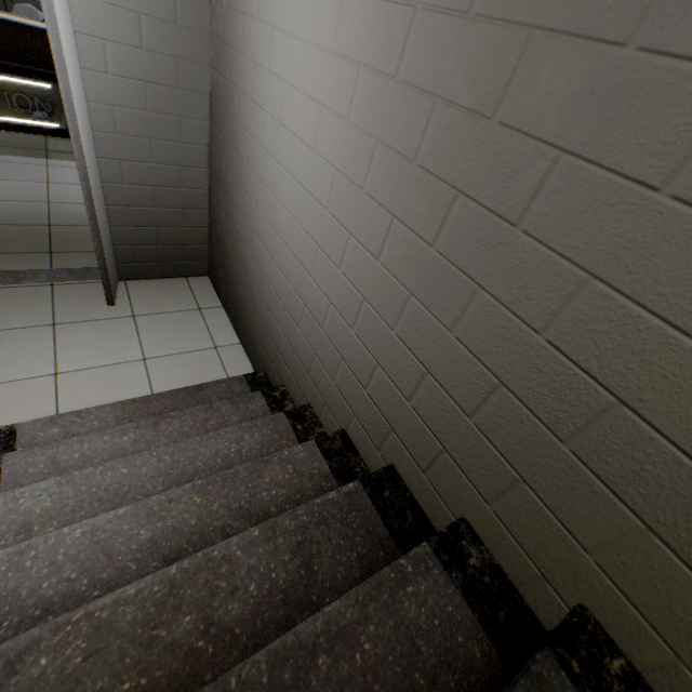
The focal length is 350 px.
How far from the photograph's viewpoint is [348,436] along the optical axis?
64.6 inches

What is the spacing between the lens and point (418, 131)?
1.00 metres

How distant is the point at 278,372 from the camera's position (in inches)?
89.4

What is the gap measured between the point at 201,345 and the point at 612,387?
8.68 ft

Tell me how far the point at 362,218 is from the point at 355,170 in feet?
0.58

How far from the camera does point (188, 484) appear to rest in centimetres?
129

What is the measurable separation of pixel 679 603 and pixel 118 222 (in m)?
3.51

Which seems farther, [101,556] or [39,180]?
[39,180]

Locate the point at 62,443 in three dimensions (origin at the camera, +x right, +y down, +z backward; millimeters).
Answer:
(-1318, 454, -1606)

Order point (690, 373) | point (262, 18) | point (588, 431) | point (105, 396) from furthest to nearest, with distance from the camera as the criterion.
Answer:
point (105, 396), point (262, 18), point (588, 431), point (690, 373)

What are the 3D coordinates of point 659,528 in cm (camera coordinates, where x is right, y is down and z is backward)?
(62, 36, -68)

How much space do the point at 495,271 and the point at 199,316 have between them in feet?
8.75

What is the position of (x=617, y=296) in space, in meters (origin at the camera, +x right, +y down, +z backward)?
(0.53, -0.10, -0.67)

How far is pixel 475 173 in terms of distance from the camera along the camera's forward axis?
34.6 inches

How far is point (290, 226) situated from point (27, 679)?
1.73 meters

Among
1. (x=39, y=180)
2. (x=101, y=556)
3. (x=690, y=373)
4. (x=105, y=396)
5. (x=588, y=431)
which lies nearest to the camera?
(x=690, y=373)

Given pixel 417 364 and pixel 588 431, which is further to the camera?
pixel 417 364

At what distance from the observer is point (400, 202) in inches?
43.7

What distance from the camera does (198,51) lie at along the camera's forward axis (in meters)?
2.28

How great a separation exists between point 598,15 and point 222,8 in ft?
7.53

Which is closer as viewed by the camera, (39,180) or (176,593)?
(176,593)

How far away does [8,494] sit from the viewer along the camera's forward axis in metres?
1.27

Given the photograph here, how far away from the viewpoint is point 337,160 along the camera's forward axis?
1348 millimetres
